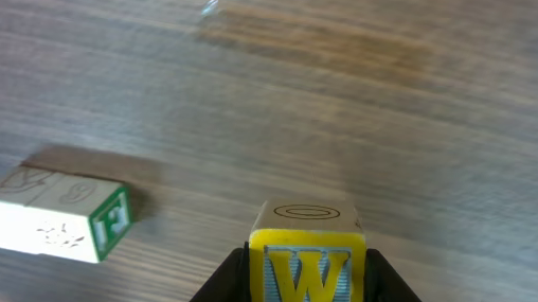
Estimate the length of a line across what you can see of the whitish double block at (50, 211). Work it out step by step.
True span ≈ 4.0 cm
Edge pixels: (44, 253), (57, 171)
Span in the image = sqrt((57 - 44)^2 + (253 - 171)^2) = 83 px
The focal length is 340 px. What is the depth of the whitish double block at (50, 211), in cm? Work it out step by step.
Distance = focal length * true span / span in the image = 340 * 4.0 / 83 = 16.4 cm
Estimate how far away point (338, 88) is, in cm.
14.1
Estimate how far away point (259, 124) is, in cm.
15.2
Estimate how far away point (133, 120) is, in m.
0.159
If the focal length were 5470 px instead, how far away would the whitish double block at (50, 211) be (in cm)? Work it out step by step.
Distance = focal length * true span / span in the image = 5470 * 4.0 / 83 = 263.6 cm
